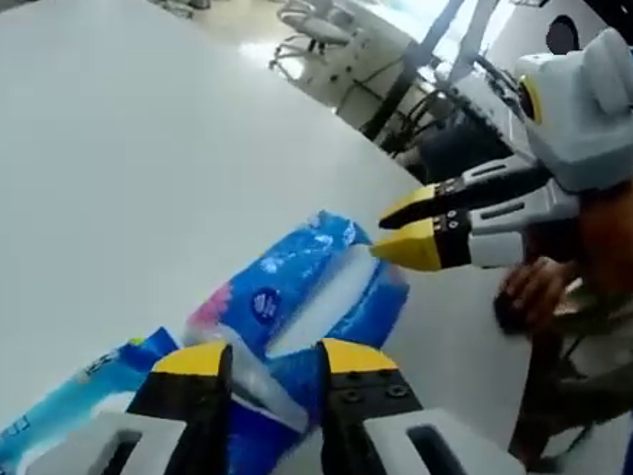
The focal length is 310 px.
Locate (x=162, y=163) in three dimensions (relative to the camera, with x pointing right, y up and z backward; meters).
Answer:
(-0.138, 0.065, -0.244)

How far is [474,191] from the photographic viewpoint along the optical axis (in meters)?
0.18

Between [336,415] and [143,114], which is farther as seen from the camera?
[143,114]

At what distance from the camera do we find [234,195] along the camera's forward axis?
0.26 metres

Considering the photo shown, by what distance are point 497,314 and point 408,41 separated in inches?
64.78

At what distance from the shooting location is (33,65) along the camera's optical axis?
230 millimetres

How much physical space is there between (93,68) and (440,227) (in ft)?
1.41

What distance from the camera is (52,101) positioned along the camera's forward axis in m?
0.22

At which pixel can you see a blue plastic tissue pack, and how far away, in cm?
(294, 312), 16.6 cm

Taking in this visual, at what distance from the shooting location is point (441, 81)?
0.42 m

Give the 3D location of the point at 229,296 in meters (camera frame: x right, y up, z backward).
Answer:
(-0.048, -0.034, -0.163)

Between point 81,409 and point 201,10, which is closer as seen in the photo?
point 81,409

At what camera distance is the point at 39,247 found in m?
0.15

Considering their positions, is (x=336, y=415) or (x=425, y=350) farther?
(x=425, y=350)

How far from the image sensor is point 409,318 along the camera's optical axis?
0.26 m

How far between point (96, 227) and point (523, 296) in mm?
435

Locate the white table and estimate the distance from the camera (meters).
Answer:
[77,153], 0.207 meters

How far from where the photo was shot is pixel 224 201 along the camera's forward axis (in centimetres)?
25.1

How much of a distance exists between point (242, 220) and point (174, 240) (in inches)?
2.37
